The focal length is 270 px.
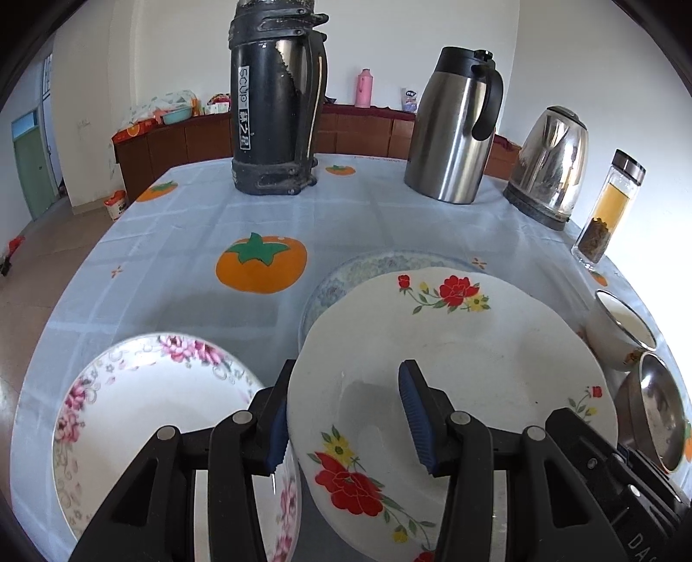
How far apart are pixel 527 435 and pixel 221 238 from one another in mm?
302

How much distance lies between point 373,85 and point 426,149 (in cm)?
207.5

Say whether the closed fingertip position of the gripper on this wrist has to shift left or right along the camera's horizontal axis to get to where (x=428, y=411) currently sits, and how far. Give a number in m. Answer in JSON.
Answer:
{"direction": "right", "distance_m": 0.026}

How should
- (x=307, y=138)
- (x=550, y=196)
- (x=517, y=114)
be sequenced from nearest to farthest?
1. (x=307, y=138)
2. (x=550, y=196)
3. (x=517, y=114)

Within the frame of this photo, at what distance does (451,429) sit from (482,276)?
0.398 feet

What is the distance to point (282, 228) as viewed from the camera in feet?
0.94

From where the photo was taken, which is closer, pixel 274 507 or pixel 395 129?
pixel 274 507

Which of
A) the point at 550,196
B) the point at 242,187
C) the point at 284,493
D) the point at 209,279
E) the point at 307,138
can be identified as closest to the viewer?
the point at 284,493

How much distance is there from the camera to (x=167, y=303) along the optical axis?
0.19 m

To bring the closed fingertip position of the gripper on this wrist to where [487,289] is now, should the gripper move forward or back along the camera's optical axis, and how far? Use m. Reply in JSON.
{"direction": "forward", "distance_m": 0.030}

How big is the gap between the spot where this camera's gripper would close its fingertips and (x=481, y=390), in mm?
82

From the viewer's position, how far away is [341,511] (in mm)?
62

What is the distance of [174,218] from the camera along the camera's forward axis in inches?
11.61

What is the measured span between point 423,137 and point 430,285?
310mm

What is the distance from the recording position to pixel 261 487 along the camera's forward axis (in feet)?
0.37

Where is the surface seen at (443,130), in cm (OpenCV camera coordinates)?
(13.9, -24.6, 31.6)

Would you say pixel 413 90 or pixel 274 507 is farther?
pixel 413 90

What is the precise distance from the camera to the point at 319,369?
0.11 meters

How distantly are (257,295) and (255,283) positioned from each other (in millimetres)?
15

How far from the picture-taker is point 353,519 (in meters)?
0.06

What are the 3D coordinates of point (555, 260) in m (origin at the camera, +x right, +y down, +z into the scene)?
(0.312, -0.056, 0.310)

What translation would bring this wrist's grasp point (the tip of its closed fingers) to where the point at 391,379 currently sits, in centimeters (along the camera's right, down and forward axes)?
(2.3, 0.9, 0.5)

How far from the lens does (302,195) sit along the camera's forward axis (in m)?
0.35

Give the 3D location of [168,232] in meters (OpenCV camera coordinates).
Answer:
(-0.226, -0.082, 0.271)

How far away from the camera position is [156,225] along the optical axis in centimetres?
28.2

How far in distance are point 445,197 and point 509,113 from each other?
2.54 metres

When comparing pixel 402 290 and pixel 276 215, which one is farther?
pixel 276 215
